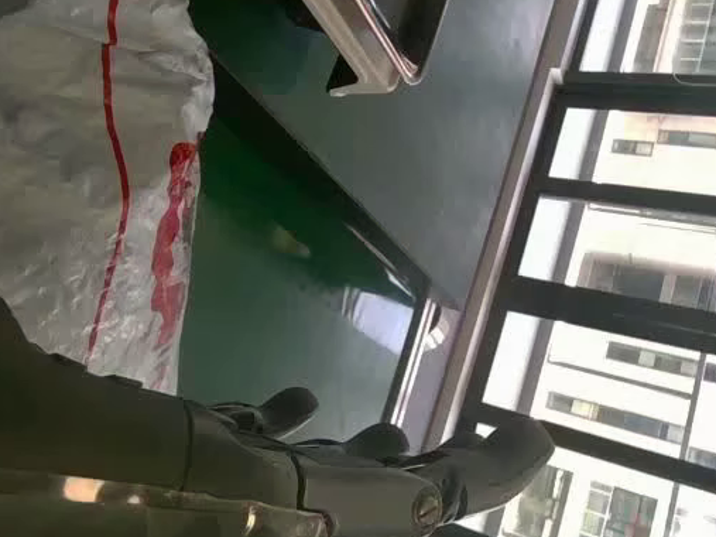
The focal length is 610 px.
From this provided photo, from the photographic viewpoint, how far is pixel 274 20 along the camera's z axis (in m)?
0.339

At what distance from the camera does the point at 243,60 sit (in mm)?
328

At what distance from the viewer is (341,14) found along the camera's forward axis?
0.276 metres

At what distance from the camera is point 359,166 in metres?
0.440

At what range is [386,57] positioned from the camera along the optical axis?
0.302 meters

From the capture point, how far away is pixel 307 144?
386 millimetres
